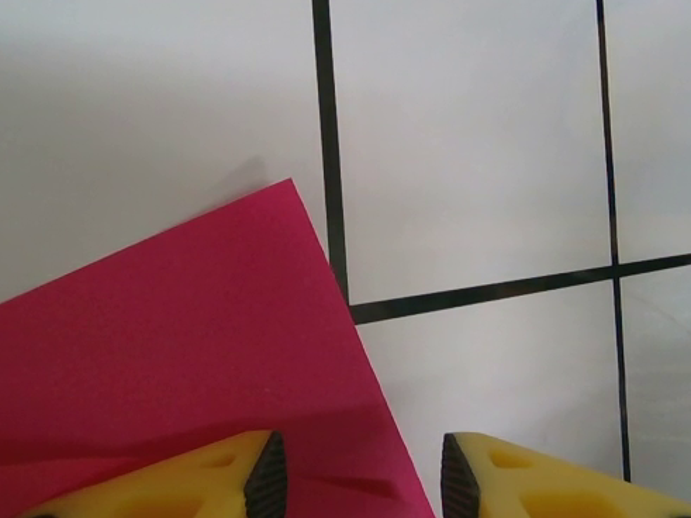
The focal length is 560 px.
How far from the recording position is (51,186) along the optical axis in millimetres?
79

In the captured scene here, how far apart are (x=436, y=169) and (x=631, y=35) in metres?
0.10

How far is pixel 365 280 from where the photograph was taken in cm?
11.0

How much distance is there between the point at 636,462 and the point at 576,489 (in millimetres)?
123

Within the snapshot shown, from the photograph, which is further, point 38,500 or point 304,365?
point 304,365

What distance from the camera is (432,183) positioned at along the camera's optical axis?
121 mm

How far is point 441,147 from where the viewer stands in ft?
0.40

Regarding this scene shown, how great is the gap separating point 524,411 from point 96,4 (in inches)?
4.92

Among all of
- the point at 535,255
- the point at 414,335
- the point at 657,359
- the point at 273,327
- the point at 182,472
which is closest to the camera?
the point at 182,472

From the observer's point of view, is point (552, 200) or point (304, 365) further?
point (552, 200)

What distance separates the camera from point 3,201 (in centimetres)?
7.5

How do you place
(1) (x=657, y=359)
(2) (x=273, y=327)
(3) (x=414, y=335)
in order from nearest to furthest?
(2) (x=273, y=327), (3) (x=414, y=335), (1) (x=657, y=359)

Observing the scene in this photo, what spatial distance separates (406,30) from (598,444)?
0.12 m

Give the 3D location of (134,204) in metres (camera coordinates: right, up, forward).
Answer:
(-0.032, 0.008, 0.085)

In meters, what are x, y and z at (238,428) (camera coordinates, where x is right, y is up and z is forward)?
(-0.018, -0.028, 0.093)

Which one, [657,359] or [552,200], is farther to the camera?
[657,359]

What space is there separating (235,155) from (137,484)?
0.05 metres

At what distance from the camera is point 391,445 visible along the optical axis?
0.366ft

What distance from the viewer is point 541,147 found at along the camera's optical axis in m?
0.14

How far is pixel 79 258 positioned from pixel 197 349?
2.3cm

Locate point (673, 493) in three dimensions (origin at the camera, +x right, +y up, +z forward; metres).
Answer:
(0.110, -0.078, 0.183)

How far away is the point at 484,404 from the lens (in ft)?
0.43

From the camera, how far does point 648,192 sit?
17.6cm
